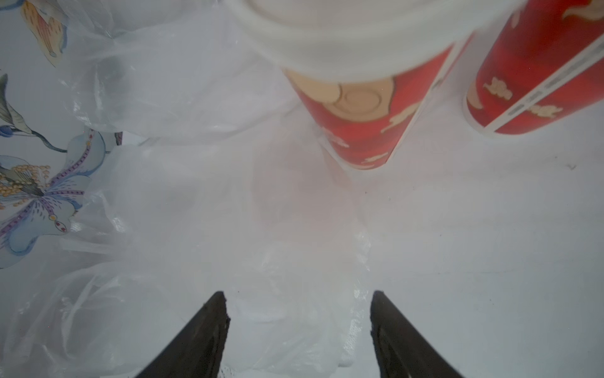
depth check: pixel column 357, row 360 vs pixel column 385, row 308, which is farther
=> pixel column 357, row 360
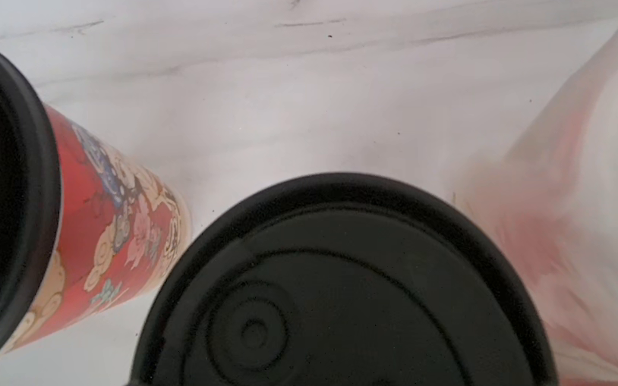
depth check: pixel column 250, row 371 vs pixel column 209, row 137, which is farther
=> pixel column 209, row 137
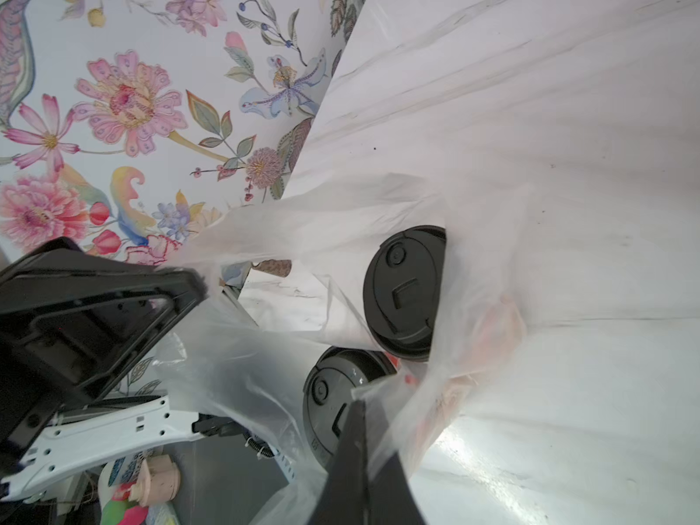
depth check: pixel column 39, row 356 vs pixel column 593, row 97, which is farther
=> pixel column 593, row 97
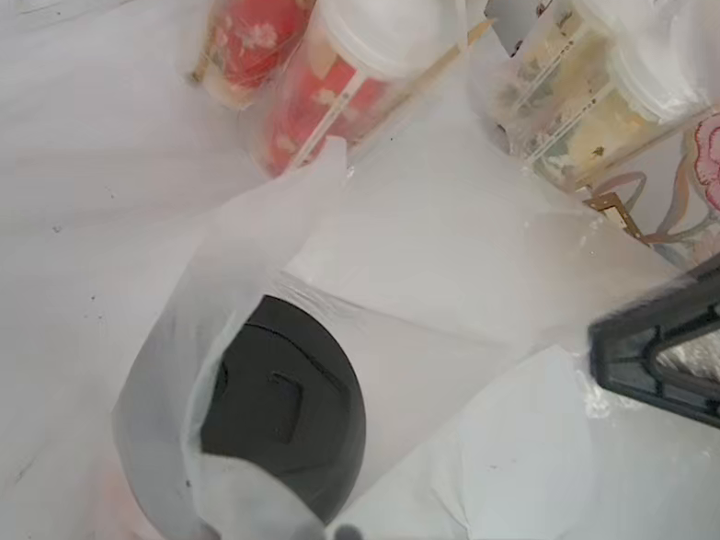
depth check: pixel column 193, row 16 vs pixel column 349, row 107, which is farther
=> pixel column 193, row 16
